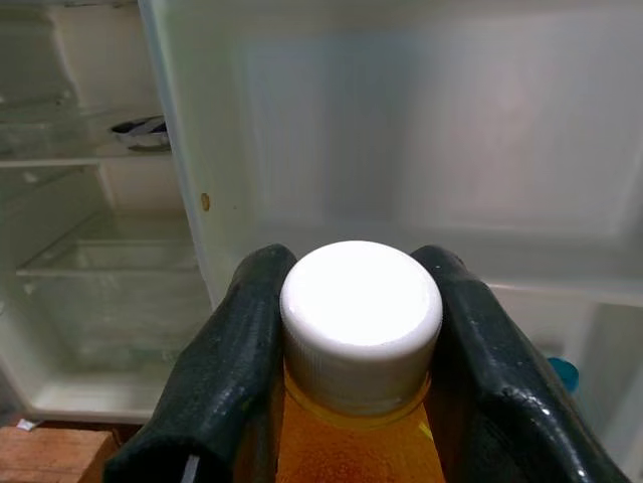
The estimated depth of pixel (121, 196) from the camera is 0.853 metres.
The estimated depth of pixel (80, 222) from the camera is 0.778 metres.
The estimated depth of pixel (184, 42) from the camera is 0.272 metres.
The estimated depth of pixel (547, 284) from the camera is 0.257 metres.
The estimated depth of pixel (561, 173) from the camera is 0.273 metres.
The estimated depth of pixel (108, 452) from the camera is 0.671 metres.
